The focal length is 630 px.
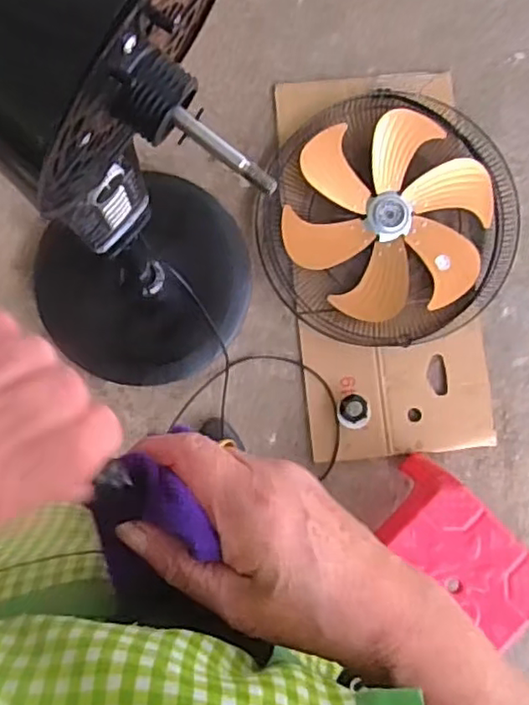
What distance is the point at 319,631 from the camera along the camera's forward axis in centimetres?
25.1

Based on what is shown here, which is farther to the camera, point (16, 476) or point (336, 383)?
point (336, 383)

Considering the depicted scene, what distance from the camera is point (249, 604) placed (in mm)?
252

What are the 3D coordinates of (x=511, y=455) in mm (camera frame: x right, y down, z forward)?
(505, 209, 1334)

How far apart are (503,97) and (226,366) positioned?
2.688ft

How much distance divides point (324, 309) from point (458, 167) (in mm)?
386

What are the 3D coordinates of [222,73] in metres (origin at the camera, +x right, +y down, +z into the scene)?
(-0.088, -0.582, 1.296)

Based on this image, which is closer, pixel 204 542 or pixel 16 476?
pixel 16 476

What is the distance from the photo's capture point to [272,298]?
1301 millimetres

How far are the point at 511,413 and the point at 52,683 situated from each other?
126.9 cm

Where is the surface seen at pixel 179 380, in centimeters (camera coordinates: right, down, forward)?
(-17.3, 5.6, 127.6)

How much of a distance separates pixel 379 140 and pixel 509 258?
1.145 ft

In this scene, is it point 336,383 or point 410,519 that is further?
point 336,383

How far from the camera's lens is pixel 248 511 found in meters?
0.244

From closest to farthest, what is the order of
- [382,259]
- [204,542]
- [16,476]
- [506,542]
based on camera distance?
[16,476] < [204,542] < [506,542] < [382,259]

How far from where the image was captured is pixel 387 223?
1.280m

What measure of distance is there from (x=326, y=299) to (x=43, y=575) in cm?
103.6

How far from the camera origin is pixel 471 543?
1.121 m

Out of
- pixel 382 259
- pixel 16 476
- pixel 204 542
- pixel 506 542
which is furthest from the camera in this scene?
pixel 382 259

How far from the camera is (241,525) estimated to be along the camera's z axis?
0.244 m

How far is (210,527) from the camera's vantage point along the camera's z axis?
0.247m

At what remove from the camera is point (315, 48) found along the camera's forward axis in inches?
52.04

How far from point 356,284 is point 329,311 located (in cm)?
7.8
